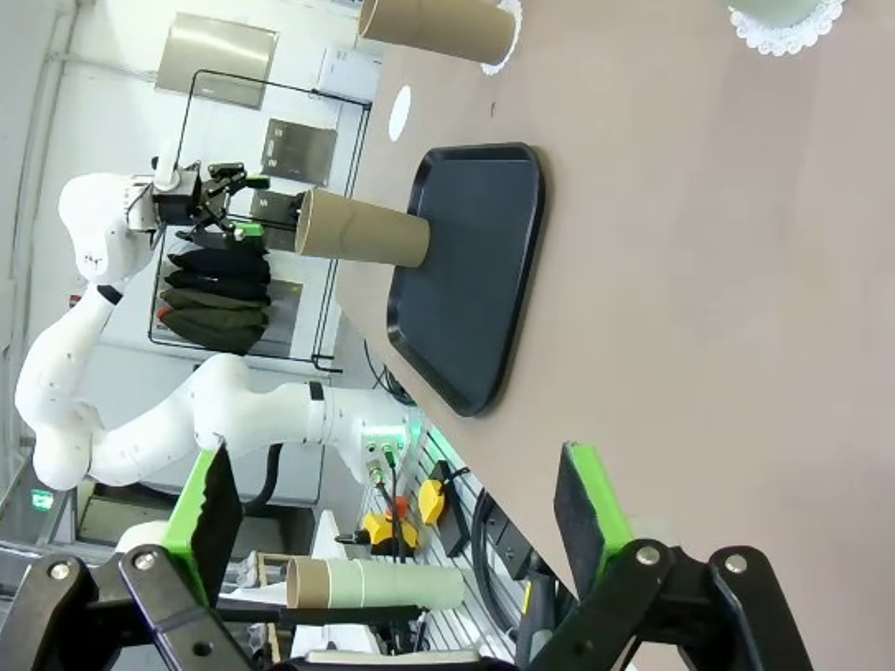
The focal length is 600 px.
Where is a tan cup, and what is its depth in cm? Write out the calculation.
Position in the image: (340, 226)
Opposite edges: (359, 261), (367, 204)
Apparent span = sqrt((367 - 359)^2 + (261 - 204)^2) = 58 px
True span: about 7.2 cm
Depth = focal length * true span / apparent span = 600 * 7.2 / 58 = 74.5 cm
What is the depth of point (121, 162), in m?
4.068
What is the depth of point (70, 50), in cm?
374.5
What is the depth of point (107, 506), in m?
4.940
